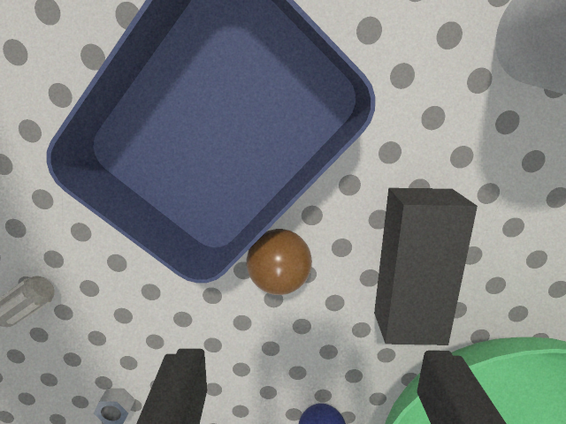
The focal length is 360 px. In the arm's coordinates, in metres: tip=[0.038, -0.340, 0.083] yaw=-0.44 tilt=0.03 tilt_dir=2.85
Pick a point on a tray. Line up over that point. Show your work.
Tray: at (209, 127)
Where the gripper would land: (299, 190)
Gap right in the picture ≈ -0.057 m
Gap up in the picture ≈ 0.041 m
Picture right, in the arm's axes = (cos(yaw), sin(yaw)) = (cos(-0.44), sin(-0.44)) = (0.905, -0.426)
Picture up, in the arm's axes = (-sin(yaw), cos(yaw)) = (0.426, 0.905)
Move = gap right × picture right + gap up × picture up = -0.057 × (0.905, -0.426) + 0.041 × (0.426, 0.905) = (-0.034, 0.061) m
Target = tip + move = (0.038, -0.340) + (-0.034, 0.061) = (0.004, -0.279) m
Distance to move = √((-0.034)² + 0.061²) = 0.070 m
Lined up to begin with (within 0.02 m)? 0.070 ≥ 0.02, so no
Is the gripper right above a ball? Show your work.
Ball: at (279, 261)
Where the gripper would land: (299, 190)
Gap right in the picture ≈ -0.011 m
Gap up in the picture ≈ -0.032 m
Picture right, in the arm's axes = (cos(yaw), sin(yaw)) = (cos(-0.44), sin(-0.44)) = (0.905, -0.426)
Picture up, in the arm's axes = (-sin(yaw), cos(yaw)) = (0.426, 0.905)
Move = gap right × picture right + gap up × picture up = -0.011 × (0.905, -0.426) + (-0.032) × (0.426, 0.905) = (-0.024, -0.024) m
Target = tip + move = (0.038, -0.340) + (-0.024, -0.024) = (0.014, -0.364) m
Distance to move = √((-0.024)² + (-0.024)²) = 0.034 m
Lined up (within 0.02 m)? 0.034 ≥ 0.02, so no
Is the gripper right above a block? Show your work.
Block: at (422, 264)
Where the gripper would land: (299, 190)
Gap right in the picture ≈ 0.076 m
Gap up in the picture ≈ -0.035 m
Picture right, in the arm's axes = (cos(yaw), sin(yaw)) = (cos(-0.44), sin(-0.44)) = (0.905, -0.426)
Picture up, in the arm's axes = (-sin(yaw), cos(yaw)) = (0.426, 0.905)
Move = gap right × picture right + gap up × picture up = 0.076 × (0.905, -0.426) + (-0.035) × (0.426, 0.905) = (0.054, -0.064) m
Target = tip + move = (0.038, -0.340) + (0.054, -0.064) = (0.092, -0.404) m
Distance to move = √(0.054² + (-0.064)²) = 0.084 m
Lined up (within 0.02 m)? 0.084 ≥ 0.02, so no
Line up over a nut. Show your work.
Nut: at (118, 401)
Where the gripper would land: (299, 190)
Gap right in the picture ≈ -0.141 m
Gap up in the picture ≈ -0.178 m
Picture right, in the arm's axes = (cos(yaw), sin(yaw)) = (cos(-0.44), sin(-0.44)) = (0.905, -0.426)
Picture up, in the arm's axes = (-sin(yaw), cos(yaw)) = (0.426, 0.905)
Move = gap right × picture right + gap up × picture up = -0.141 × (0.905, -0.426) + (-0.178) × (0.426, 0.905) = (-0.203, -0.101) m
Target = tip + move = (0.038, -0.340) + (-0.203, -0.101) = (-0.165, -0.441) m
Distance to move = √((-0.203)² + (-0.101)²) = 0.227 m
Lined up to begin with (within 0.02 m)? 0.227 ≥ 0.02, so no
